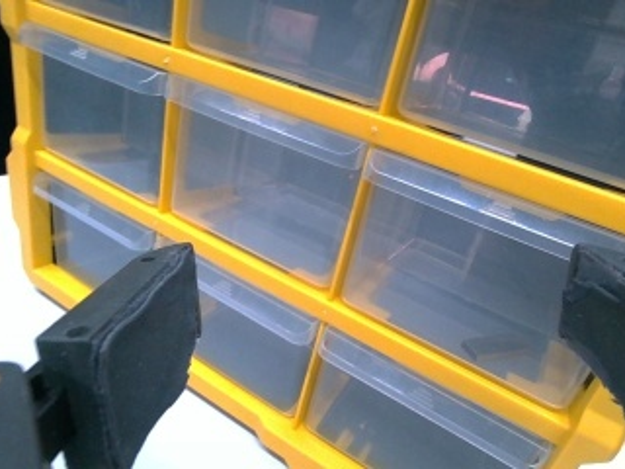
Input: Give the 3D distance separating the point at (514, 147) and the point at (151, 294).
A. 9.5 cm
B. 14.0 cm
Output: B.
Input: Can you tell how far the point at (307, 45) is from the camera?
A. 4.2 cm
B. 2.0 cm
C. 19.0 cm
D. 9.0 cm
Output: C.
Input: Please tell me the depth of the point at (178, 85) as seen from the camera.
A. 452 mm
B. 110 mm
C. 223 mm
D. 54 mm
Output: C.
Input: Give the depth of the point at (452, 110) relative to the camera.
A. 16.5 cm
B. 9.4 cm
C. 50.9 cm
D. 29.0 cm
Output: A.
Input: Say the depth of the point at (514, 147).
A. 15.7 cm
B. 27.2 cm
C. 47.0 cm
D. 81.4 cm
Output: A.
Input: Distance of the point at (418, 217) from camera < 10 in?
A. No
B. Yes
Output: B.
